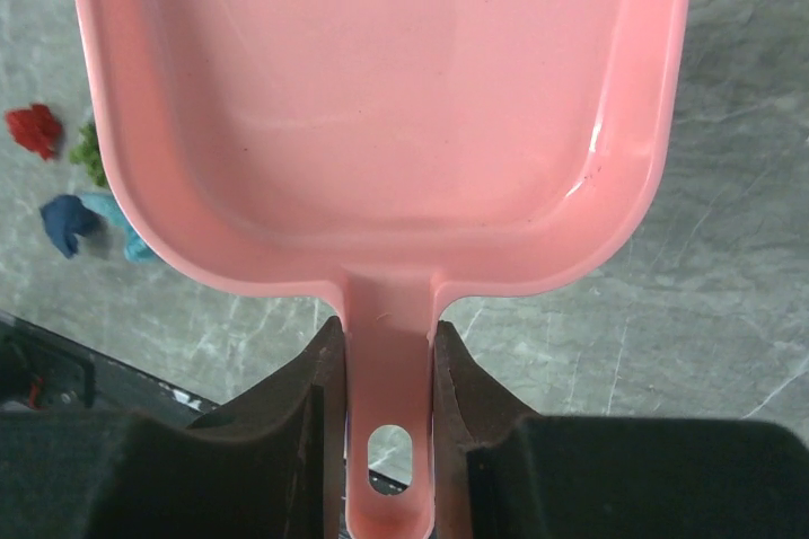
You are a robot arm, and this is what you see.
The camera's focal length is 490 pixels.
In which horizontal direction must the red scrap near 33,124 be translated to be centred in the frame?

right

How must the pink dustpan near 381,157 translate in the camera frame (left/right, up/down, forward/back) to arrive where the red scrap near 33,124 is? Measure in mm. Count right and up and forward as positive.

(-307, +86, +256)

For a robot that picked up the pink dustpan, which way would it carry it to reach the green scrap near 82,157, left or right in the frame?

left

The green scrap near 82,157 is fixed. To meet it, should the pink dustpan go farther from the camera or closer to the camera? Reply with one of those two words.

farther

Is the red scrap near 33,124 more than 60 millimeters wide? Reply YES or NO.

NO

